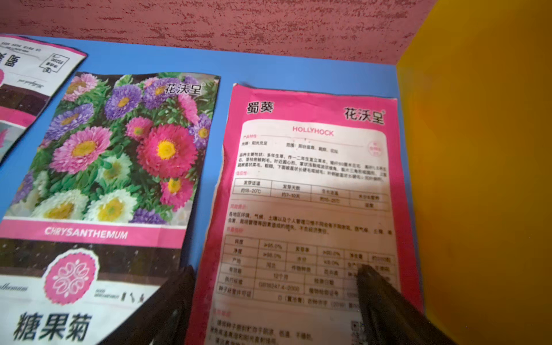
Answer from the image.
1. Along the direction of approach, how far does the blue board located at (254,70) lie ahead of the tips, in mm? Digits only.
100
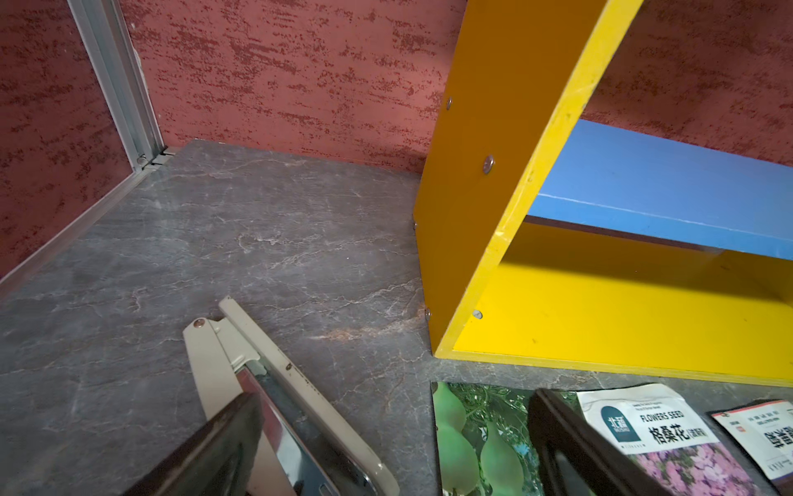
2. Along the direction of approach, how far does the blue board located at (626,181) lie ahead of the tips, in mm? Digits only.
110
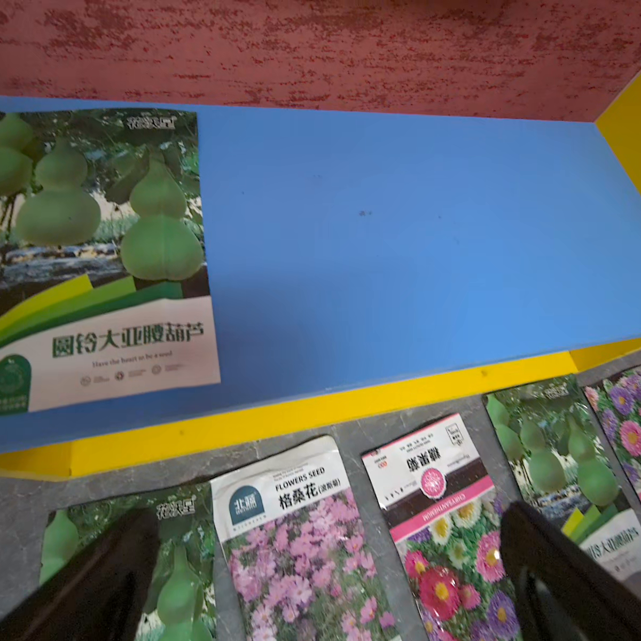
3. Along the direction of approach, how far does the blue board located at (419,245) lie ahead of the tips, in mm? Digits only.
174
